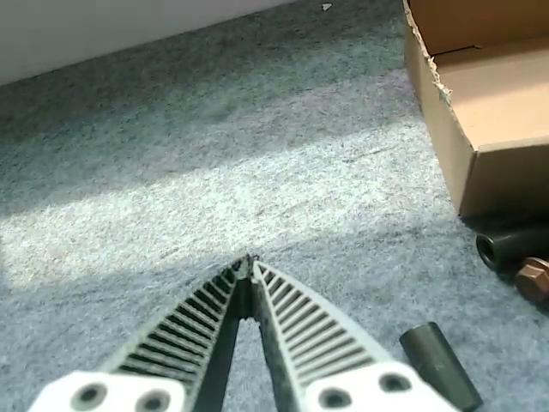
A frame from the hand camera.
Operator: Guess how far point [274, 58] is from the lens. Tell me briefly.
Robot: About 35 cm.
Operator: In this picture, how far from the camera is point [391, 268]? Tell me briefly.
Robot: About 20 cm.
Operator: Point [67, 391] is how far from point [391, 268]? Tell me briefly.
Robot: Roughly 16 cm in a straight line.
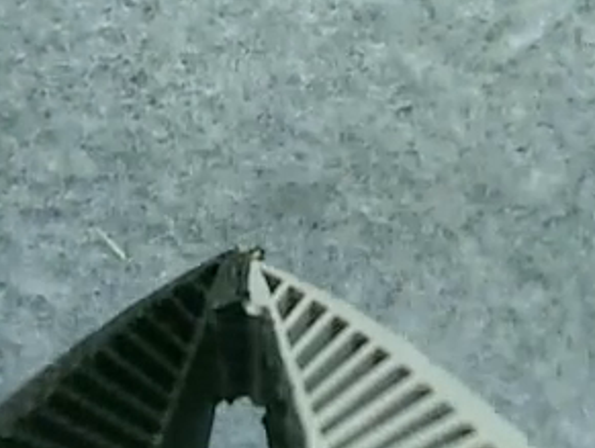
Operator: Guess how far point [272, 197] is from the lens. Tell me briefly.
Robot: About 15 cm.
Operator: In this picture, how far from the camera is point [450, 367]? Tell me briefly.
Robot: About 15 cm.
Operator: Point [569, 150] is how far from point [272, 197]? Tell me briefly.
Robot: Roughly 5 cm in a straight line.
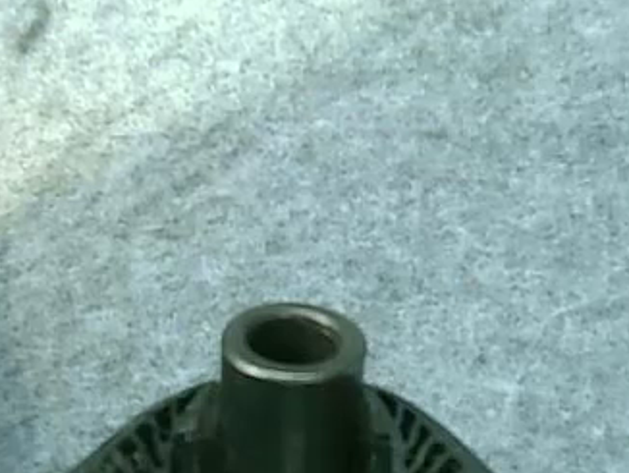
Operator: Guess how far point [74, 416] is from the lens. Tell me briefly.
Robot: About 18 cm.
Operator: In this picture, how far from the camera is point [218, 321]? Tell me briefly.
Robot: About 18 cm.
Operator: Point [74, 416] is how far from point [218, 321]? Tell me briefly.
Robot: Roughly 3 cm in a straight line.
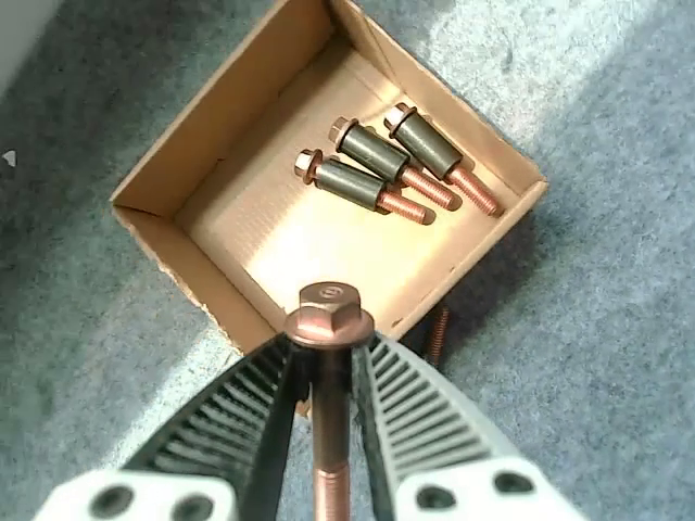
Operator: Guess how far point [273, 243] is from the lens. Tell me briefly.
Robot: About 29 cm.
Operator: In this picture, how far from the camera is point [570, 265]? Tell me briefly.
Robot: About 25 cm.
Operator: Point [570, 265] is how far from point [273, 243]? Tell me briefly.
Robot: Roughly 16 cm in a straight line.
